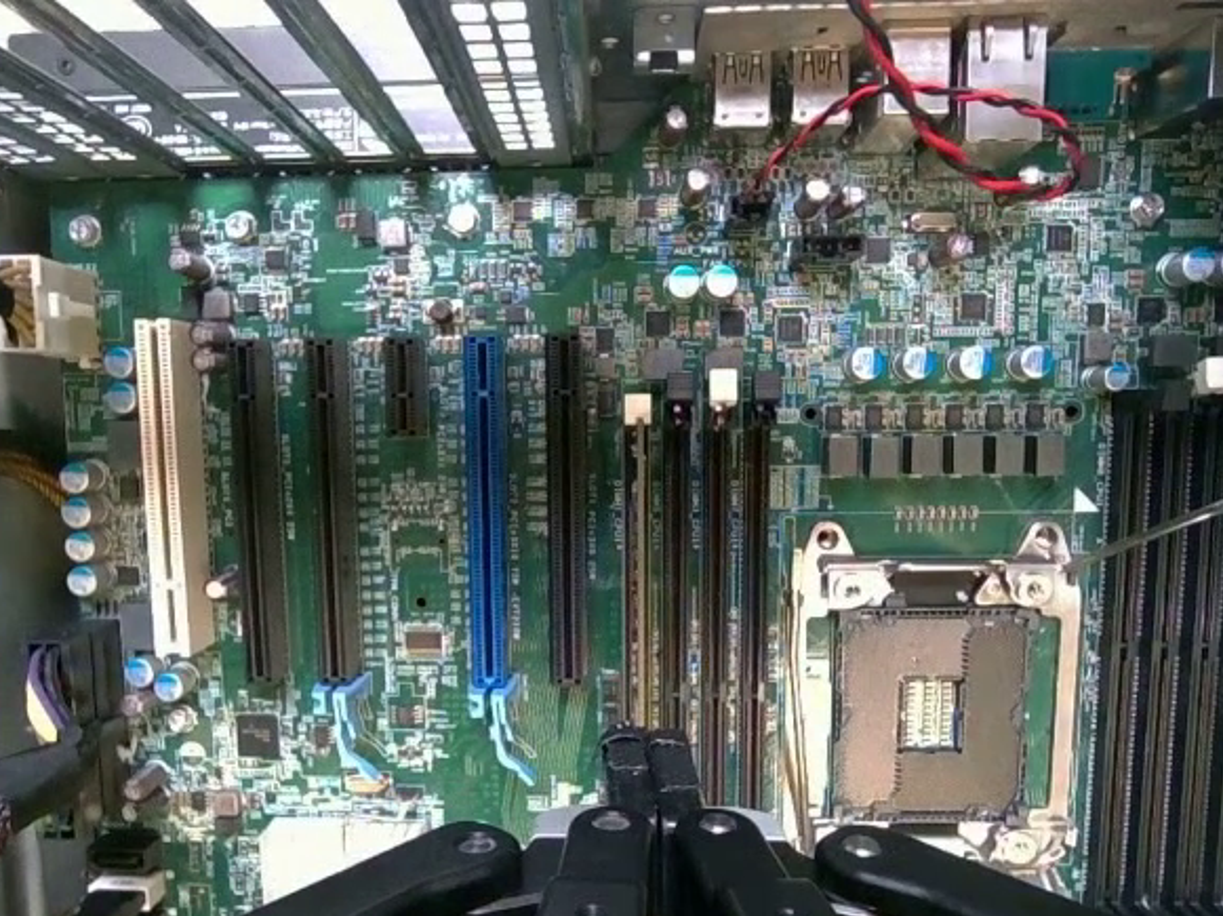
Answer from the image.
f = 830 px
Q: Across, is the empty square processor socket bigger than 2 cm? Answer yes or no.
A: yes
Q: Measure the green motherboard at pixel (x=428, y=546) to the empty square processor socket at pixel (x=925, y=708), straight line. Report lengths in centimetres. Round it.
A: 14 cm
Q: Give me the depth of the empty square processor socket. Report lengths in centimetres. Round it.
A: 22 cm
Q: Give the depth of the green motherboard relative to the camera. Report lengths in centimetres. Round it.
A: 22 cm
